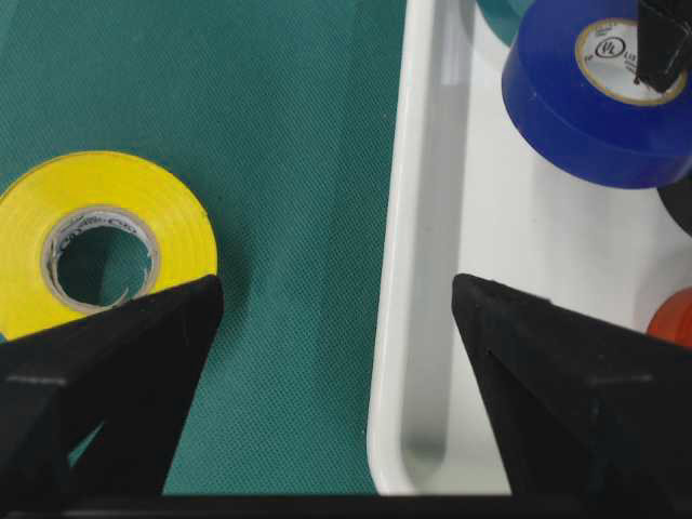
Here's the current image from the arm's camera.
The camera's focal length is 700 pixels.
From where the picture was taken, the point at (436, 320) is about 27 cm away.
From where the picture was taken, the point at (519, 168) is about 29 cm away.
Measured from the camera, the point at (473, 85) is 29 cm away.
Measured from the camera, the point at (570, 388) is 9 cm away.
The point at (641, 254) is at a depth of 30 cm.
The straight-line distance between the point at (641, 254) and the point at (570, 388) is 23 cm.
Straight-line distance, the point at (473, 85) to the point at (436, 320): 10 cm.
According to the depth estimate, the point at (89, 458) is 12 cm from the camera.
